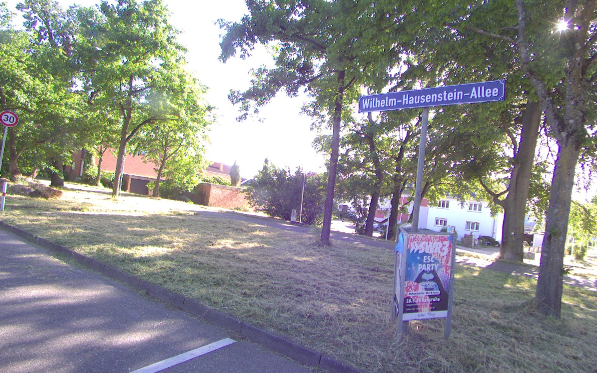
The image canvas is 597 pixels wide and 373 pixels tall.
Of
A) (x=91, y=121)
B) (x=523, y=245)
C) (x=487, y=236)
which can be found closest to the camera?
(x=523, y=245)

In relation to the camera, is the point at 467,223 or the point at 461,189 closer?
the point at 461,189

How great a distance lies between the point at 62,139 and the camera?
19.4 meters

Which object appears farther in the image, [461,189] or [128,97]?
[461,189]

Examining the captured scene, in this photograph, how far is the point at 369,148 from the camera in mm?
27460

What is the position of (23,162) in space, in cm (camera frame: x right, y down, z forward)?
(-1752, -145, 2079)

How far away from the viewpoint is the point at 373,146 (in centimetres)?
2338

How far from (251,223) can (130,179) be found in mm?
28994

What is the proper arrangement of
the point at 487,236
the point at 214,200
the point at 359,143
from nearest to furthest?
the point at 359,143
the point at 214,200
the point at 487,236

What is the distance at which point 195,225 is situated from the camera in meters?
12.0

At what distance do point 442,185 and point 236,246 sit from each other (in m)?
20.1

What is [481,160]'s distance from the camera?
16574 mm

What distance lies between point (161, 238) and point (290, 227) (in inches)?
393

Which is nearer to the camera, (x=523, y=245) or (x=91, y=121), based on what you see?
(x=523, y=245)

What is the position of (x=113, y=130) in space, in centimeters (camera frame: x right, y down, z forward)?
(-1230, -355, 2176)

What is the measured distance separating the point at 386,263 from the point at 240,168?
35.3m

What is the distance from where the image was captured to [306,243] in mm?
10852

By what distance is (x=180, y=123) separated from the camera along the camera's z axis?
1986 cm

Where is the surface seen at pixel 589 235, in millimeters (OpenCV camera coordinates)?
(15479, 2510, 17103)

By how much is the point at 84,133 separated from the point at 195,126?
6.49 m

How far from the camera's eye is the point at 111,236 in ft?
23.7

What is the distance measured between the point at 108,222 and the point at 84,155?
38.0m

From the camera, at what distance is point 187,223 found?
12327 millimetres
